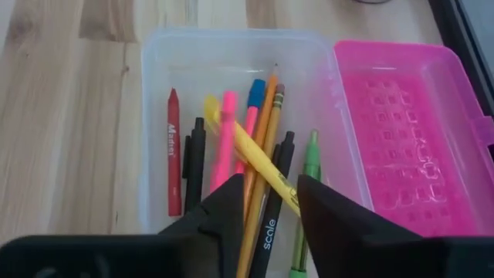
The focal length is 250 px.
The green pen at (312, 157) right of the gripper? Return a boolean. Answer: True
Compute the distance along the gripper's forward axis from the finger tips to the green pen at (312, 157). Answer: Only counting the approach direction, the green pen at (312, 157) is forward of the fingertip plane by 7.1 cm.
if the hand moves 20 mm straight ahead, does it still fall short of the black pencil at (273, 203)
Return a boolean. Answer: True
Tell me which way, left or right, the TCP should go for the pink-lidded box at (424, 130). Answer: With respect to the fingers, the pink-lidded box at (424, 130) is located on the right.
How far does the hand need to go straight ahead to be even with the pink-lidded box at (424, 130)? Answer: In the pointing direction, the distance still to close between the jaws and the pink-lidded box at (424, 130) is 12.2 cm.
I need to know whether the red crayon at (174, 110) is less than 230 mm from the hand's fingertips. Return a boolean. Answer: True
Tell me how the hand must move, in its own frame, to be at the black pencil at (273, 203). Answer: In the end effector's frame, the offset from the fingertips to the black pencil at (273, 203) is 0.6 cm to the right, 4.2 cm down and 4.6 cm forward.
